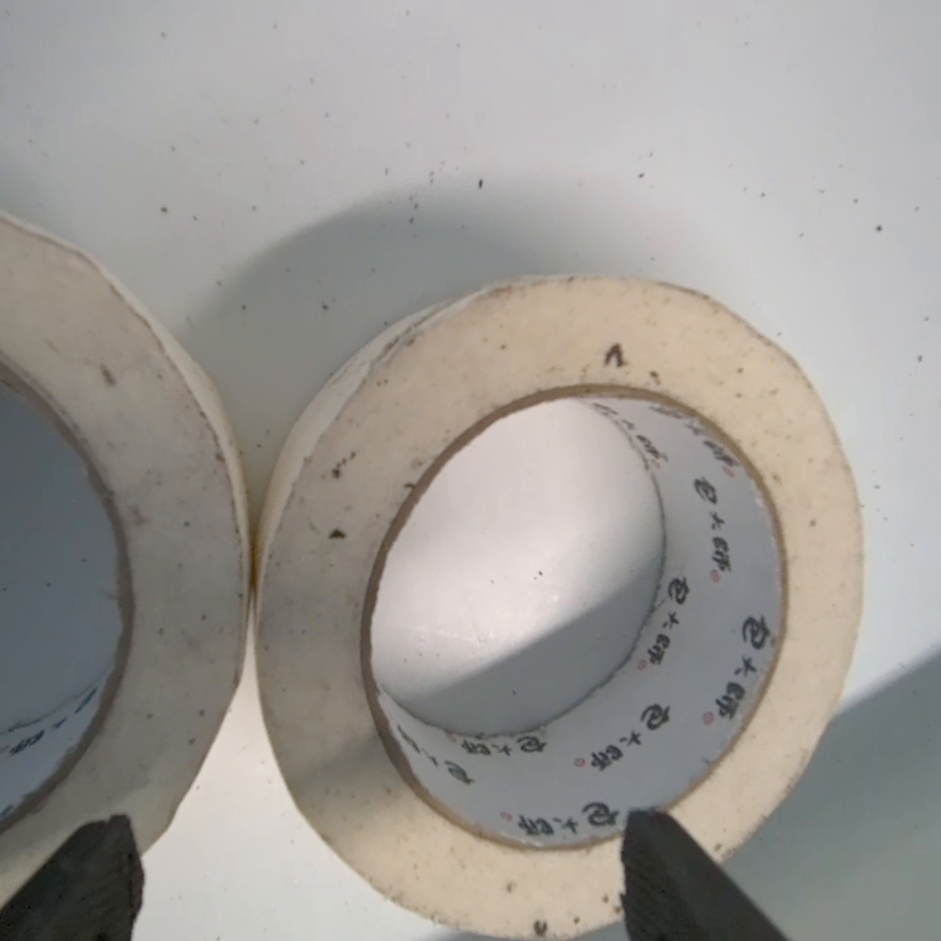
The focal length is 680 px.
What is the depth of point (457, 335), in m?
0.103
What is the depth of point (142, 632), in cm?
9.9
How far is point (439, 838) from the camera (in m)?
0.114
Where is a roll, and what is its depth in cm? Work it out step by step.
Location: (480, 823)
Edges: (551, 939), (567, 278)
Size in the image = √((567 - 551)² + (939 - 278)²) = 661 px
Physical size ≈ 10.9 cm
Depth = focal length × physical size / size in the image = 680 × 10.9 / 661 = 11.2 cm
